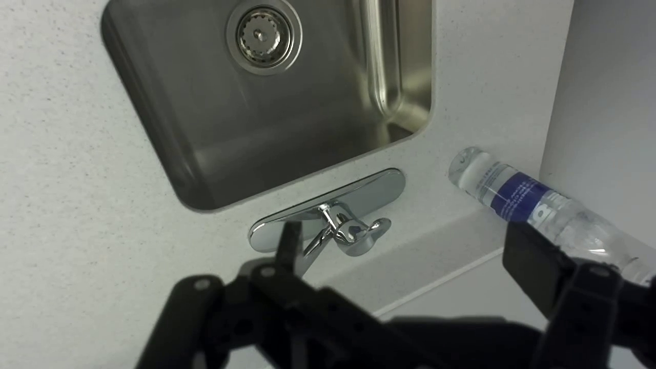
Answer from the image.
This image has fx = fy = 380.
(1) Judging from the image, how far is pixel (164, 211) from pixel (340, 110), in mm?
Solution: 347 millimetres
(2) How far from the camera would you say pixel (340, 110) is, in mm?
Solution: 670 millimetres
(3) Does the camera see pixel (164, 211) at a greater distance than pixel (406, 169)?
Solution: no
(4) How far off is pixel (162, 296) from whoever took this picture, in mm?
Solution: 521 millimetres
